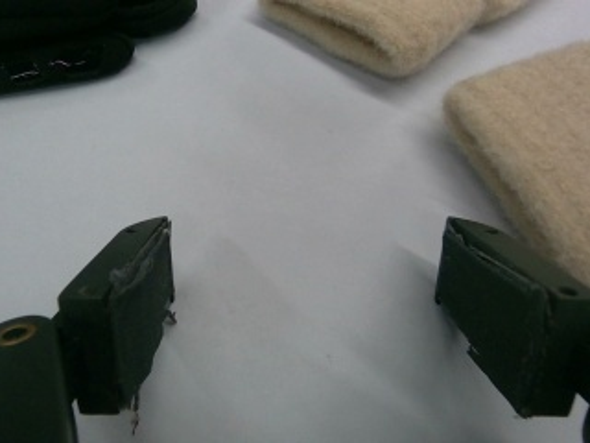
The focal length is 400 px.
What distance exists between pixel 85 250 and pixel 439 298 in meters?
0.100

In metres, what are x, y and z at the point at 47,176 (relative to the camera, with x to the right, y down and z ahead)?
(-0.080, -0.015, 0.125)

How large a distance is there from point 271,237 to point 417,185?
1.95 inches

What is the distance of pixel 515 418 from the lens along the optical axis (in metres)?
0.095

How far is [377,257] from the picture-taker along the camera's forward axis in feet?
0.383

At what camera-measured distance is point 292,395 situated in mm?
98

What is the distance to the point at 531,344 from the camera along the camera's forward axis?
0.219 feet

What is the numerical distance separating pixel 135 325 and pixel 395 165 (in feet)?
0.314

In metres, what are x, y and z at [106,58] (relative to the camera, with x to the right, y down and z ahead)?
(-0.070, -0.061, 0.144)

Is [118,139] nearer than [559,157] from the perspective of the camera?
No

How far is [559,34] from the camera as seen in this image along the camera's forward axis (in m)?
0.169

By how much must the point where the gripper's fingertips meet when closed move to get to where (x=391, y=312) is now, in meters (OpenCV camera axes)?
(0.023, 0.018, -0.004)

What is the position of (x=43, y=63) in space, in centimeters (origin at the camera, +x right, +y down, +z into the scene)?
(-9.1, -5.7, 14.0)

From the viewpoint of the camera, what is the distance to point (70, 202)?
0.396ft

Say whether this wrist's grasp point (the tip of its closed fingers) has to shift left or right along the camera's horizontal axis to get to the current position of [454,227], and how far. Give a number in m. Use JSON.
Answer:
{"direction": "right", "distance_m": 0.032}

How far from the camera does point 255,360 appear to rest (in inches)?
3.97

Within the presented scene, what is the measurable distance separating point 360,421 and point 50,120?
5.39 inches

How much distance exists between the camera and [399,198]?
12.7 centimetres

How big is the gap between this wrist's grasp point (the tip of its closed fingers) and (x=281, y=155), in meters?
0.035

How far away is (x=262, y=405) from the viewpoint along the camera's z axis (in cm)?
9.6

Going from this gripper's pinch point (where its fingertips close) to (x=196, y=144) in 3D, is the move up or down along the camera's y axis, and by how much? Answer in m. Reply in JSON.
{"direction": "up", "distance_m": 0.032}

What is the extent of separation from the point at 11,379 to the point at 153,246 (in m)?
0.034

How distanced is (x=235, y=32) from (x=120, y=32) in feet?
0.146

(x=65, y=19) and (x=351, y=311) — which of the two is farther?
(x=65, y=19)

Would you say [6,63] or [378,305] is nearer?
[378,305]
